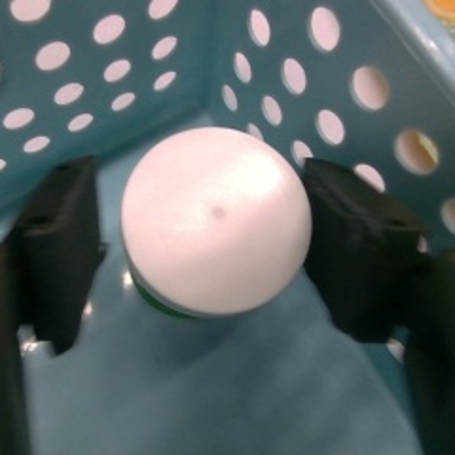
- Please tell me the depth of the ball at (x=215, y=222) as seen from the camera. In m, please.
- around 0.080 meters
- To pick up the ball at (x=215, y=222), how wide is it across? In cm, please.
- around 3.8 centimeters
